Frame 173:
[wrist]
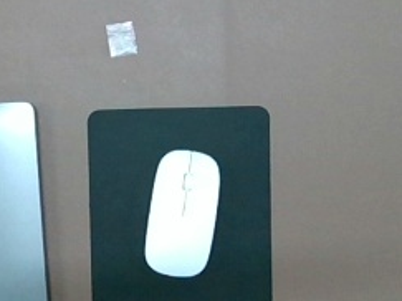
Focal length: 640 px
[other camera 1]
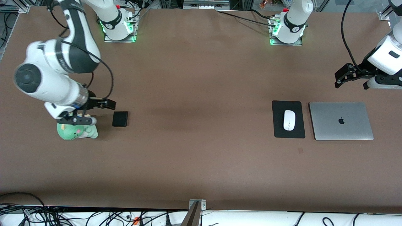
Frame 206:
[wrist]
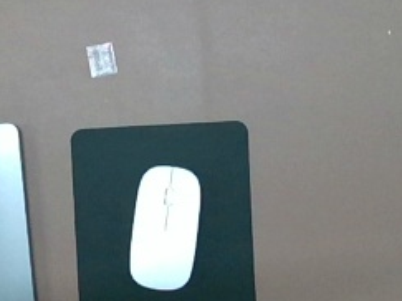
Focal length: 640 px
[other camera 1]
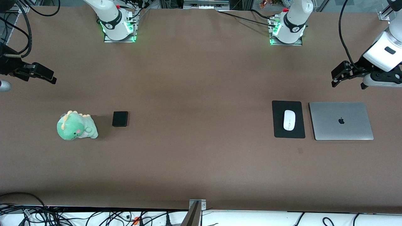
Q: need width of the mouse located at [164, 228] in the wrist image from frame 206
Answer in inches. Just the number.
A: 2.3
